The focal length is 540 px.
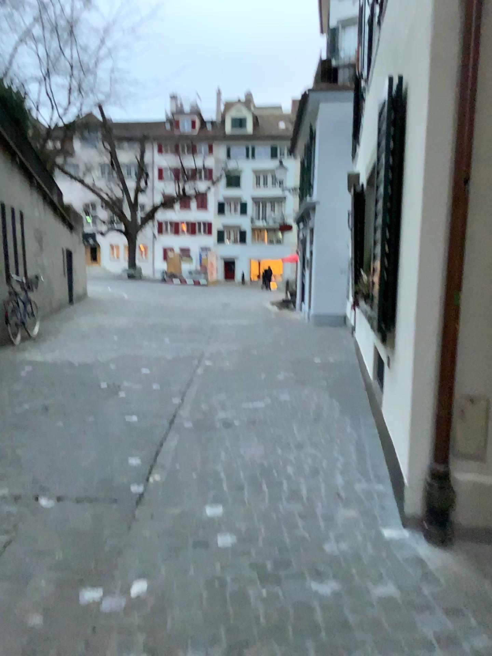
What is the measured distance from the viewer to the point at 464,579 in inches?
86.5

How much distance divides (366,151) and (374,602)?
253 cm

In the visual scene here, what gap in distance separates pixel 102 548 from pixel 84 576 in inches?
9.0

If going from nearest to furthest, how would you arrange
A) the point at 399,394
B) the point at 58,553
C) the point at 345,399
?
the point at 58,553 → the point at 399,394 → the point at 345,399

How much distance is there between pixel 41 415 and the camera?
4.12 metres

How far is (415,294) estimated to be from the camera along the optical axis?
2611mm

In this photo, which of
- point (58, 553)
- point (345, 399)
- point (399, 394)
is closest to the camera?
point (58, 553)

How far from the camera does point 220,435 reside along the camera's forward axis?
400 cm

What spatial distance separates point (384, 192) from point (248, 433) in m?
1.97

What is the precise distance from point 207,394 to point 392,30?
301cm

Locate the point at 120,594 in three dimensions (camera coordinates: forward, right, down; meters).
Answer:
(2.15, -0.49, 1.08)

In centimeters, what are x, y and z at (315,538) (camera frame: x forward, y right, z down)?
(254, 33, 102)

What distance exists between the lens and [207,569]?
2303 millimetres

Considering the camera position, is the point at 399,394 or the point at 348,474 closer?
the point at 399,394

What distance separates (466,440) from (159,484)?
175 centimetres

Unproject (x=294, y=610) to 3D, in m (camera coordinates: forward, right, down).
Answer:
(2.01, 0.18, 1.07)

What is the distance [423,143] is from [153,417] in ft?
9.37

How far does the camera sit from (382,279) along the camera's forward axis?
3.23 meters

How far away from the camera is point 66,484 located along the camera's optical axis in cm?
319

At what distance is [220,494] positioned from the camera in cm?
305

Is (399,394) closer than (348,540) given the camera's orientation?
No

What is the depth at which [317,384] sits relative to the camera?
479cm
